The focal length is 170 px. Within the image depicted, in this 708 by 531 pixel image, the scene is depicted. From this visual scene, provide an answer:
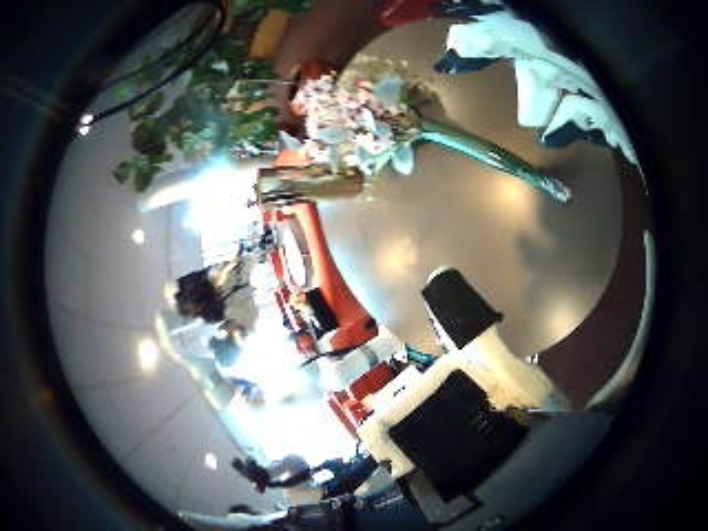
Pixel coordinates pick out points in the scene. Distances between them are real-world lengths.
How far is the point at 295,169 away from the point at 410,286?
0.407m

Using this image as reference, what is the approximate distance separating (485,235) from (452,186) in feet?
0.350

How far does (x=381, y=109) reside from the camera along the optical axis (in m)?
0.230

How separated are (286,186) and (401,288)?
391 millimetres

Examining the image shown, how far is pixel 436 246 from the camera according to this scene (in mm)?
327

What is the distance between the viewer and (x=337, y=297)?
1238 mm

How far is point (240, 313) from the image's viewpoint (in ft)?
0.961

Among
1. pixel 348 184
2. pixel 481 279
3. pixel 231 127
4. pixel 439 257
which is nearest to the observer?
pixel 481 279

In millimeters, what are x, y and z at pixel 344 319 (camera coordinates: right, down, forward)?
(-39, 482, 1342)

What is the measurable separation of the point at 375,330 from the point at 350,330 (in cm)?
35.0

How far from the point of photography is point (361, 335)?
5.656 ft

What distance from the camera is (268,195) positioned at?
1.104ft

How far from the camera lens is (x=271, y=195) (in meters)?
0.340

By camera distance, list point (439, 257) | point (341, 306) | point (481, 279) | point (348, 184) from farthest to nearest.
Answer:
point (341, 306) → point (348, 184) → point (439, 257) → point (481, 279)

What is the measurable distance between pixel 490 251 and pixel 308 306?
123.5cm

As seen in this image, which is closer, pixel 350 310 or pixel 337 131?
pixel 337 131

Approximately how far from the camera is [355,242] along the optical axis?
574 mm

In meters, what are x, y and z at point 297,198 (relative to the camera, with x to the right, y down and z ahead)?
(-0.125, -0.156, 0.386)

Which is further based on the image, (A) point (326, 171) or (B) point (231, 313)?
(A) point (326, 171)

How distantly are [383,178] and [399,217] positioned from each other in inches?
4.33

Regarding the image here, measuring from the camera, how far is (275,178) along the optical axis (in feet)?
1.077

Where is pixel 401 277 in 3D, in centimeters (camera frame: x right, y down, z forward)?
(14.2, 4.3, 43.6)

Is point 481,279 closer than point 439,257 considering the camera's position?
Yes
